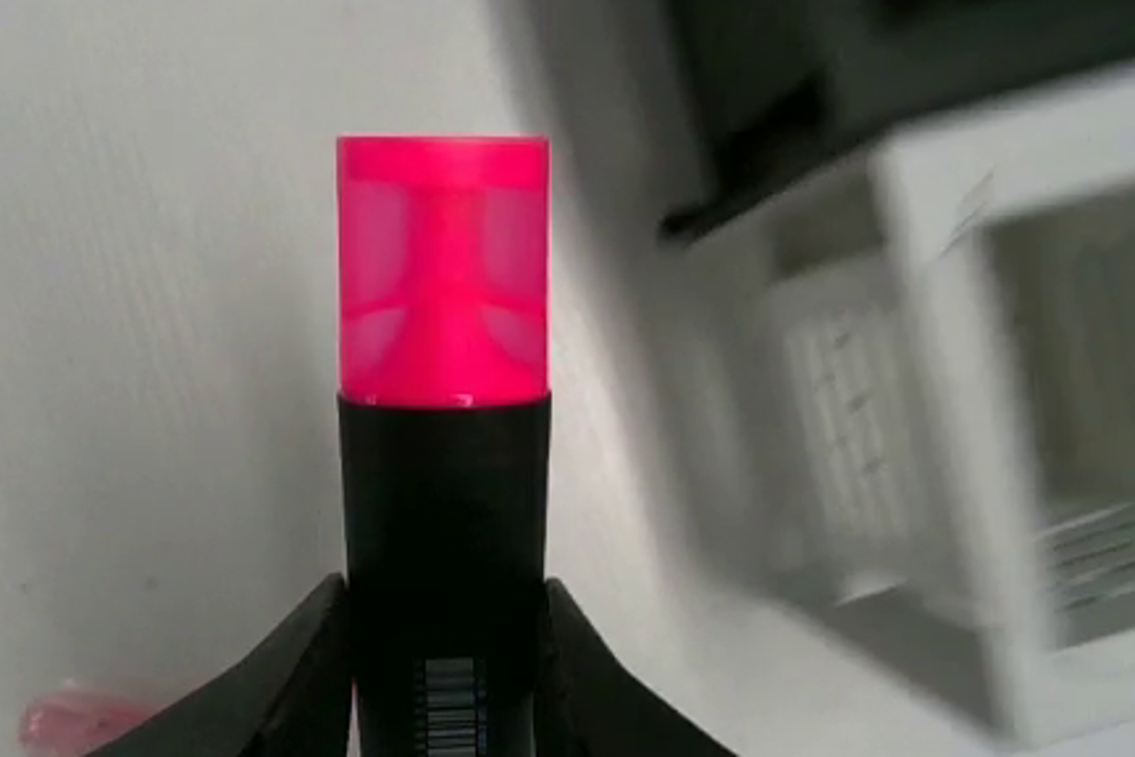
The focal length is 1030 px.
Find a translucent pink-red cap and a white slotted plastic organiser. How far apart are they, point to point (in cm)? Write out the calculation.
Translucent pink-red cap: pixel (440, 216), depth: about 12.0 cm
White slotted plastic organiser: pixel (1052, 298), depth: about 26.6 cm
Difference across the image: about 15.3 cm
Depth difference = 26.6 - 12.0 = 14.6 cm
Straight-line distance = sqrt(difference across the image^2 + depth difference^2) = sqrt(15.3^2 + 14.6^2) = 21.1 cm
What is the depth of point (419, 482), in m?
0.13
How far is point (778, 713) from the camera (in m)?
0.31
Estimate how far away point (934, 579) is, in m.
0.20
